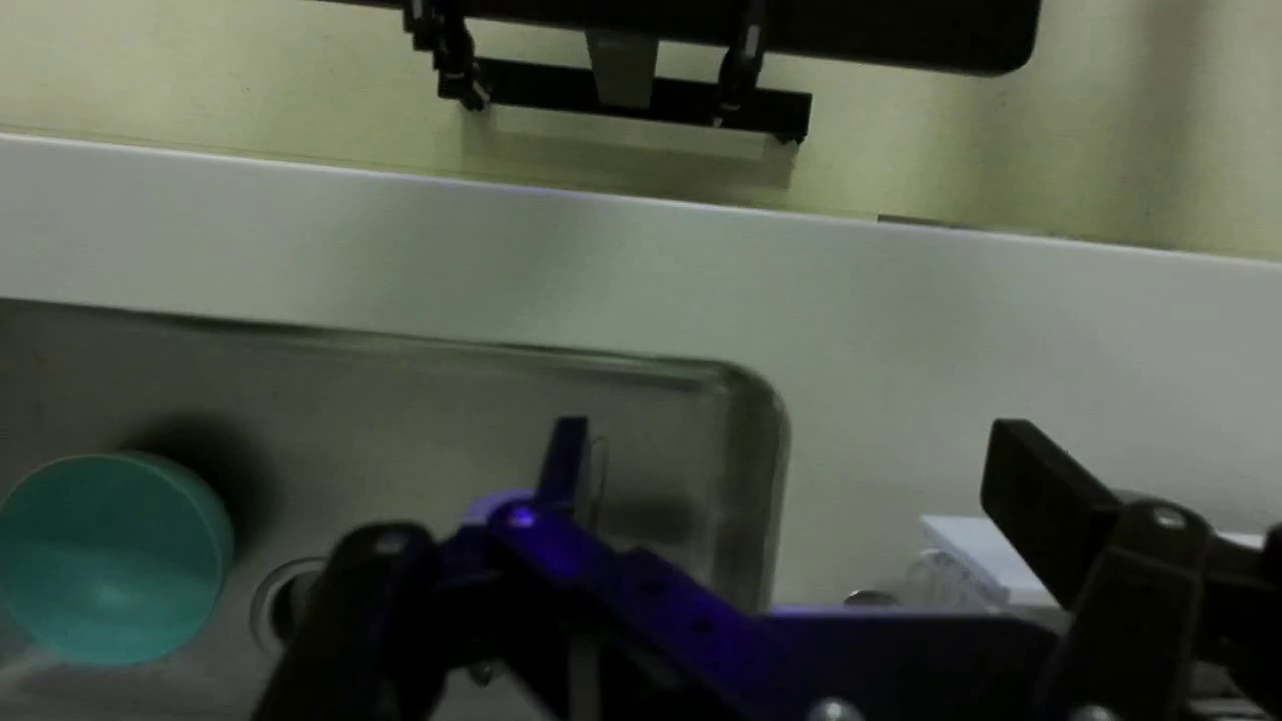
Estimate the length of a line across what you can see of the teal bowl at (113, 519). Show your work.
Actual span ≈ 17.3 cm
Opposite edges: (116, 453), (116, 664)
Apparent span = 664 - 453 = 211 px
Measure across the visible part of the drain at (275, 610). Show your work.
Actual span ≈ 8.9 cm
Opposite edges: (260, 647), (298, 559)
Apparent span = sqrt((298 - 260)^2 + (647 - 559)^2) = 96 px
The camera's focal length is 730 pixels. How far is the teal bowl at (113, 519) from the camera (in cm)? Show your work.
Depth = focal length * actual span / apparent span = 730 * 17.3 / 211 = 59.9 cm
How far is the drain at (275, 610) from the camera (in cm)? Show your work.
Depth = focal length * actual span / apparent span = 730 * 8.9 / 96 = 67.7 cm
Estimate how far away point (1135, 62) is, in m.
1.433
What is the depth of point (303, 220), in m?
0.448
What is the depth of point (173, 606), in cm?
61.1
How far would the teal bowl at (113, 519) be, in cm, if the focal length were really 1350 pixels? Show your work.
Depth = focal length * actual span / apparent span = 1350 * 17.3 / 211 = 110.7 cm
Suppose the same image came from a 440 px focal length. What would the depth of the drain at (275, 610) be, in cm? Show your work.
Depth = focal length * actual span / apparent span = 440 * 8.9 / 96 = 40.8 cm
